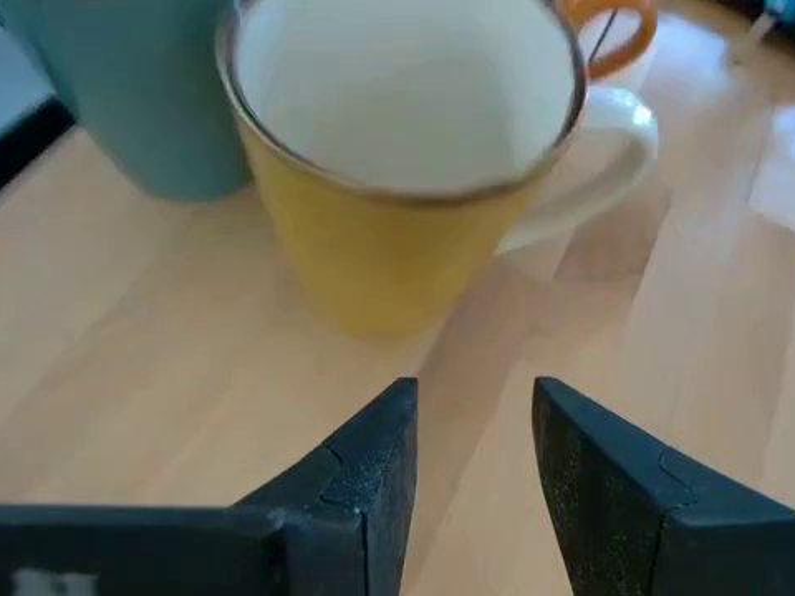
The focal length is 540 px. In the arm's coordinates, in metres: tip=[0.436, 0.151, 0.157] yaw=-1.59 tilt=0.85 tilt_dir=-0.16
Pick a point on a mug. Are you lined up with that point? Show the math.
Mug: at (118, 50)
Going straight down, the gripper lands at: (397, 503)
Error right in the image ≈ -0.099 m
Error up in the image ≈ 0.105 m
Image right, in the arm's axes = (cos(yaw), sin(yaw)) = (cos(-1.59), sin(-1.59)) = (-0.019, -1.000)
Image up, in the arm's axes = (-sin(yaw), cos(yaw)) = (1.000, -0.019)
Move = error right × image right + error up × image up = -0.099 × (-0.019, -1.000) + 0.105 × (1.000, -0.019) = (0.107, 0.097) m
New position = tip + move = (0.436, 0.151) + (0.107, 0.097) = (0.543, 0.248) m
Distance to move = √(0.107² + 0.097²) = 0.144 m
Lined up (within 0.02 m)? 0.144 ≥ 0.02, so no
